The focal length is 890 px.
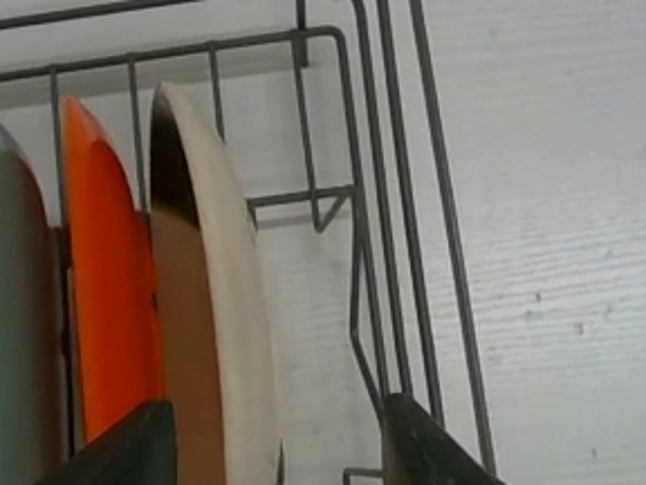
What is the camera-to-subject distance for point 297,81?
1.133 ft

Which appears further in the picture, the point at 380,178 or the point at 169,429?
the point at 380,178

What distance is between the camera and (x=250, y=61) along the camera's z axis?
13.77 inches

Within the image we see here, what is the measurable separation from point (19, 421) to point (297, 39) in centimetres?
20.0

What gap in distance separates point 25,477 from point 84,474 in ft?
0.323

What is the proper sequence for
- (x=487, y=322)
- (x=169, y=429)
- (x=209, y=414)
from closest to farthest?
(x=169, y=429), (x=209, y=414), (x=487, y=322)

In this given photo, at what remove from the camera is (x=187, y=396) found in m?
0.204

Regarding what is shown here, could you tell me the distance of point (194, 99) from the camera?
1.141 ft

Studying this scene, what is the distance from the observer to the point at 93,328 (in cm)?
19.1

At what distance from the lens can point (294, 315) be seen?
0.328m

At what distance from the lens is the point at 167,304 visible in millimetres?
213

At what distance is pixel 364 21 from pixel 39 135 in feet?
0.437

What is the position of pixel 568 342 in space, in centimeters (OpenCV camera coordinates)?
(8.9, 3.6, 32.0)

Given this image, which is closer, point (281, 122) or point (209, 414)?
point (209, 414)

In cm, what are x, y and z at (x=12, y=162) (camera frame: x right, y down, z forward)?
(-7.8, -2.0, 22.3)

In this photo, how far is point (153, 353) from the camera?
0.689ft

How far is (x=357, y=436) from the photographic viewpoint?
1.042ft

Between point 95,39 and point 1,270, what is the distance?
0.585 feet

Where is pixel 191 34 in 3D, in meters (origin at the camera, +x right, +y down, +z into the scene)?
(-0.052, -0.081, 0.353)

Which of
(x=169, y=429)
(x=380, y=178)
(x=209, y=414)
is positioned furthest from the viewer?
(x=380, y=178)

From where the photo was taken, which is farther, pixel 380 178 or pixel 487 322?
pixel 487 322

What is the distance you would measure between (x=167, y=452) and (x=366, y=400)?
0.641 ft

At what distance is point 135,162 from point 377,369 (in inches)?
4.79
